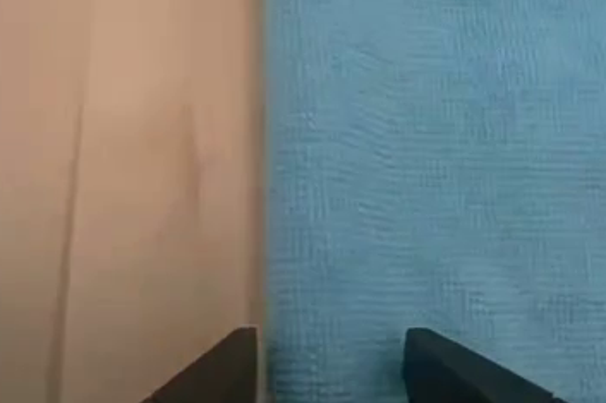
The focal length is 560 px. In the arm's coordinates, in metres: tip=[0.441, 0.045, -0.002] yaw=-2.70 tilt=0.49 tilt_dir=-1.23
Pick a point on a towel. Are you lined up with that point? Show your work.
Towel: at (545, 129)
Where the gripper would land: (329, 346)
Error right in the picture: about 0.049 m
Error up in the picture: about 0.049 m
Picture right, in the arm's axes = (cos(yaw), sin(yaw)) = (cos(-2.70), sin(-2.70)) = (-0.904, -0.427)
Picture up, in the arm's axes = (-sin(yaw), cos(yaw)) = (0.427, -0.904)
Move = error right * picture right + error up * picture up = 0.049 * (-0.904, -0.427) + 0.049 * (0.427, -0.904) = (-0.023, -0.065) m
Target = tip + move = (0.441, 0.045) + (-0.023, -0.065) = (0.418, -0.020) m
Length of the move = sqrt((-0.023)^2 + (-0.065)^2) = 0.069 m
Lined up (within 0.02 m)? 0.069 >= 0.02, so no
